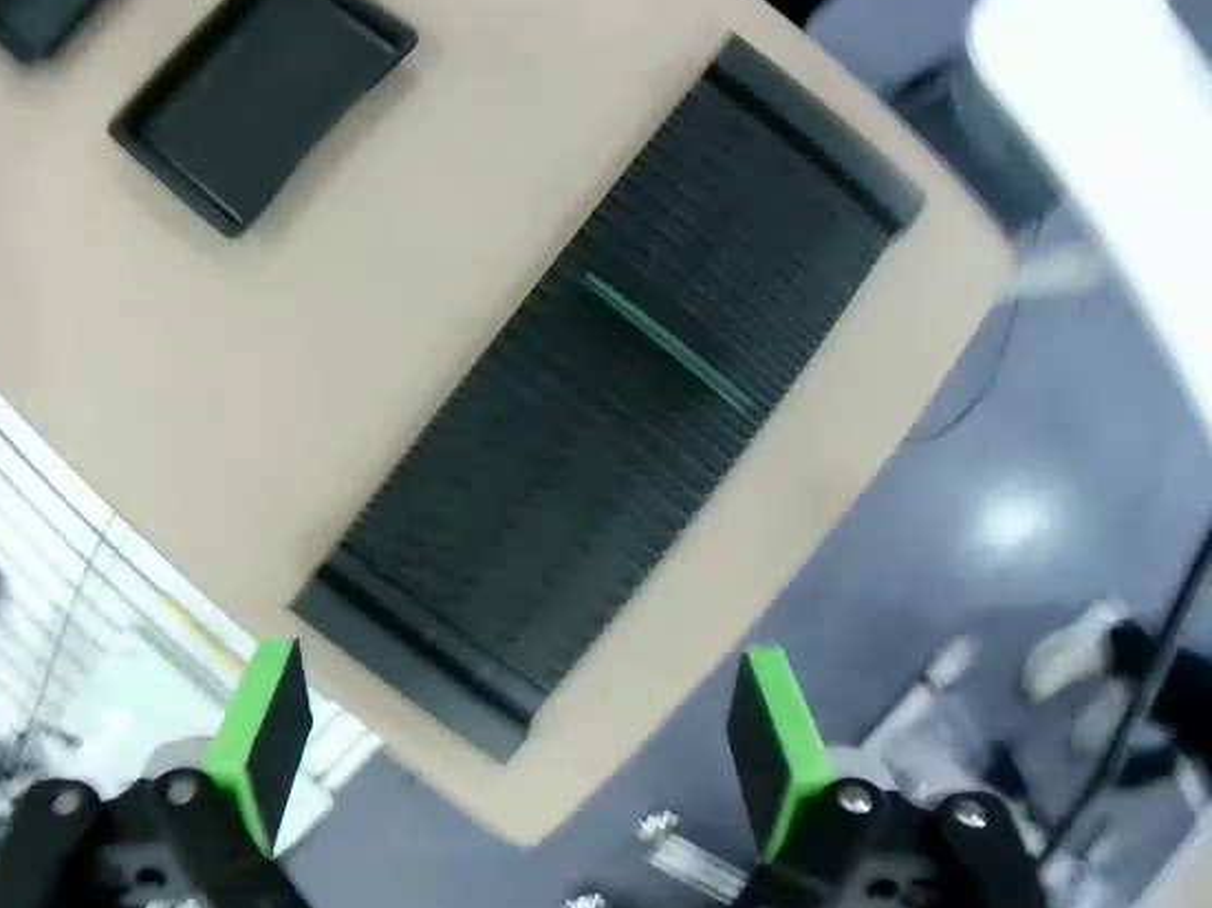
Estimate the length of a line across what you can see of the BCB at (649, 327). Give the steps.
Real size ≈ 13.9 cm
Opposite edges: (587, 276), (749, 410)
Size in the image = √((749 - 587)² + (410 - 276)²) = 210 px
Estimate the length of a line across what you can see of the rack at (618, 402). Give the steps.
Real size ≈ 17.3 cm
Opposite edges: (510, 320), (717, 481)
Size in the image = √((717 - 510)² + (481 - 320)²) = 262 px
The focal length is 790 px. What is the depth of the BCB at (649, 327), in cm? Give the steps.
Depth = focal length · real size / size in the image = 790 · 13.9 / 210 = 52.3 cm
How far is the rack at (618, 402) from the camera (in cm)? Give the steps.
Depth = focal length · real size / size in the image = 790 · 17.3 / 262 = 52.2 cm
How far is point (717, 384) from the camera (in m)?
0.51
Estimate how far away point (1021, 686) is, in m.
1.51
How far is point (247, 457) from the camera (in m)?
0.52
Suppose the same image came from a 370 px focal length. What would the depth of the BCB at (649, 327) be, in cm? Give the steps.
Depth = focal length · real size / size in the image = 370 · 13.9 / 210 = 24.5 cm
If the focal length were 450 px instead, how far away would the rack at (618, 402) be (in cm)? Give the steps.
Depth = focal length · real size / size in the image = 450 · 17.3 / 262 = 29.7 cm
